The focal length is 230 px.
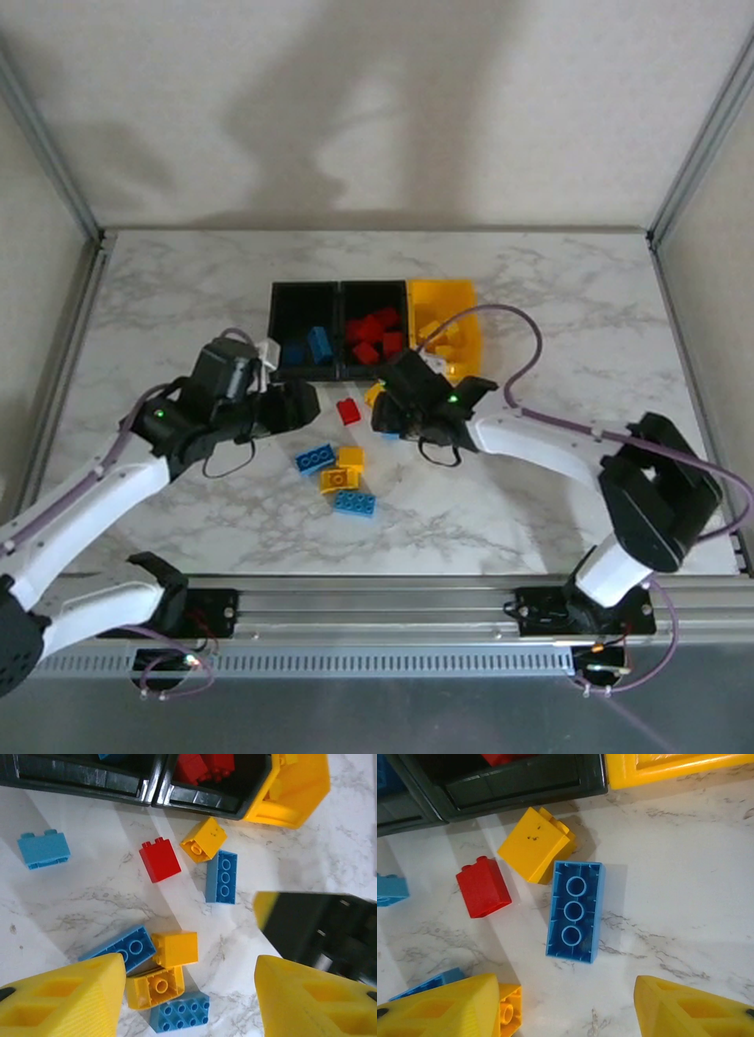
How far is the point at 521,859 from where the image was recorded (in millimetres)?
151

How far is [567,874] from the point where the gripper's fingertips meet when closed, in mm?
82

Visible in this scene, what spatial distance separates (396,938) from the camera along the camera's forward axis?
0.225 meters

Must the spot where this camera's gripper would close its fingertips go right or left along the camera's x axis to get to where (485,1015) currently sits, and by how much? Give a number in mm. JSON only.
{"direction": "left", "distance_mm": 29}

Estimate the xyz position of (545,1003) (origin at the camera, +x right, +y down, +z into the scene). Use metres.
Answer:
(-0.015, 0.081, 0.177)

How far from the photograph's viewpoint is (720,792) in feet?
0.476

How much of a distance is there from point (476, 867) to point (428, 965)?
0.356ft

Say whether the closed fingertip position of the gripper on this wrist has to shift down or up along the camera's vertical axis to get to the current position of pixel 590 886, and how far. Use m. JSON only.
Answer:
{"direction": "up", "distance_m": 0.043}

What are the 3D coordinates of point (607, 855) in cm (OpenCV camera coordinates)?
(3.0, -3.0, 16.5)

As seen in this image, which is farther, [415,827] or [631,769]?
[415,827]

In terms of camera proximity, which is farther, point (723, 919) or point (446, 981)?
point (446, 981)

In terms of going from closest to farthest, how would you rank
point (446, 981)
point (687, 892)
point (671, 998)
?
1. point (671, 998)
2. point (687, 892)
3. point (446, 981)

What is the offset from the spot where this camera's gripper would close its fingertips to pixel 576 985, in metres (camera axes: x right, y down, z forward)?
(0.008, 0.029, 0.077)

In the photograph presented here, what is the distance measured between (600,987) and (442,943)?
0.475 feet

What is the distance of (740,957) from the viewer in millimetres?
140

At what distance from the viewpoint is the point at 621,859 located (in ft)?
0.533

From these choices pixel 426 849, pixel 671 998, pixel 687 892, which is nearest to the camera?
pixel 671 998

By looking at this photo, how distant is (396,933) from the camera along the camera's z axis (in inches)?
8.87

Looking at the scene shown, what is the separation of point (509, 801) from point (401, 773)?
0.069 meters

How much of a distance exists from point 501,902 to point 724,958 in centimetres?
15.4

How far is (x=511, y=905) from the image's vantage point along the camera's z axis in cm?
18.8

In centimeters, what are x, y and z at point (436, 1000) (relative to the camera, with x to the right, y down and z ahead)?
(-4.0, 3.2, 7.1)

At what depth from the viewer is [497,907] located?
0.592 feet

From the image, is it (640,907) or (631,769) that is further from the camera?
(640,907)

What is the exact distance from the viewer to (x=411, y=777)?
148 mm

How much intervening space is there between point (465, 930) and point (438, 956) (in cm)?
3.9

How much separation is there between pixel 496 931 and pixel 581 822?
110 mm
